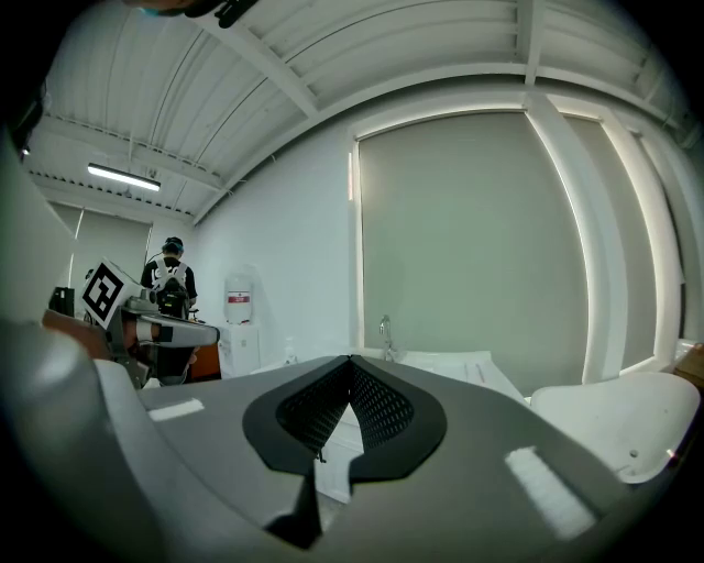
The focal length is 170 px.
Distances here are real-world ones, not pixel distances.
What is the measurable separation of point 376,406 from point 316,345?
1097 mm

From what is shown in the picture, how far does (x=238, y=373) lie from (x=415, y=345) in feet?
4.637

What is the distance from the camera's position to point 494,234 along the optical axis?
0.792 metres

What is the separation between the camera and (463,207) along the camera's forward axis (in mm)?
882

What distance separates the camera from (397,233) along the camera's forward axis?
3.463 ft

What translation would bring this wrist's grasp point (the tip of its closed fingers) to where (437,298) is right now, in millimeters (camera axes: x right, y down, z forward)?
(493, 78, 804)

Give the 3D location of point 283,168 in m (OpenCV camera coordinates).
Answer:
(-0.738, -1.118, 1.477)

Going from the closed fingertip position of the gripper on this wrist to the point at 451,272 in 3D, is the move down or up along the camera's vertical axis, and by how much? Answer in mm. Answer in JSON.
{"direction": "up", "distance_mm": 77}

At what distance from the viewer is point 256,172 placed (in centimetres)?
175.5

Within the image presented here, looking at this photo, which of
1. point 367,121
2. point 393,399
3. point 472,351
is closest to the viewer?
point 393,399

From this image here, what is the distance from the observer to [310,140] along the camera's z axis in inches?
53.06

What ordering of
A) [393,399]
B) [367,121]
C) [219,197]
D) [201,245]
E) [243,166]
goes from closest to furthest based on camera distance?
[393,399], [367,121], [243,166], [219,197], [201,245]

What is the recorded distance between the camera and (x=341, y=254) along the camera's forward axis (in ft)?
3.404

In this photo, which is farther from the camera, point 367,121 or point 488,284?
point 367,121

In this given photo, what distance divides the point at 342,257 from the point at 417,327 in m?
0.625

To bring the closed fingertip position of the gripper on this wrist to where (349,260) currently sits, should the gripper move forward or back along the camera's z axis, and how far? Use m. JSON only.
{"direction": "forward", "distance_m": 0.917}

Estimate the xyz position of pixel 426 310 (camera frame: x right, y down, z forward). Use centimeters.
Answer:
(42.7, 20.5, 93.1)

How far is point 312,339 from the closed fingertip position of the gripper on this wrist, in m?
1.075

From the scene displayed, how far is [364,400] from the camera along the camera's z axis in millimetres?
80

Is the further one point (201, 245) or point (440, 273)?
point (201, 245)

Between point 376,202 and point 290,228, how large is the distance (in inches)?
27.96

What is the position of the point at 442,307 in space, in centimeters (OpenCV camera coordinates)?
(51.4, 18.1, 89.2)

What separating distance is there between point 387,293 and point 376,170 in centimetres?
94.1

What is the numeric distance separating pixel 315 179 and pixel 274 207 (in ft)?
1.659

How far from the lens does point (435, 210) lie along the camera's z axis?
0.960 meters

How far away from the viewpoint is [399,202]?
1.068 metres

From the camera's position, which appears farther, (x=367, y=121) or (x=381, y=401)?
(x=367, y=121)
